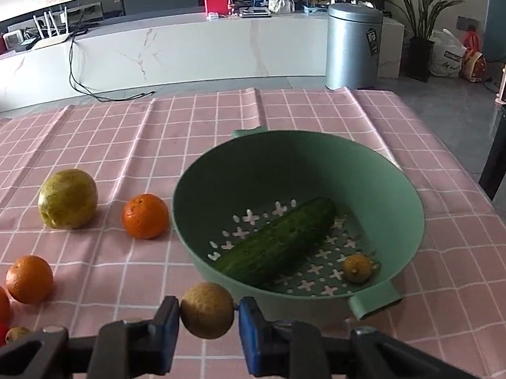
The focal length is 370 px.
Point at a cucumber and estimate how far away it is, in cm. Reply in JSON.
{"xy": [284, 241], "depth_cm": 29.8}
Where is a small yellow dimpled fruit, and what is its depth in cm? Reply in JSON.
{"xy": [206, 305], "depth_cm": 14.3}
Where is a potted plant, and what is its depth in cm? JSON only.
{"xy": [420, 14], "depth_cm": 147.9}
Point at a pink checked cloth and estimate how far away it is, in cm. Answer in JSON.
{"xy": [477, 307], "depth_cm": 26.2}
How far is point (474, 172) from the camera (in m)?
1.086
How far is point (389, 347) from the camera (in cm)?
7.6
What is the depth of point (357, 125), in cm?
50.7
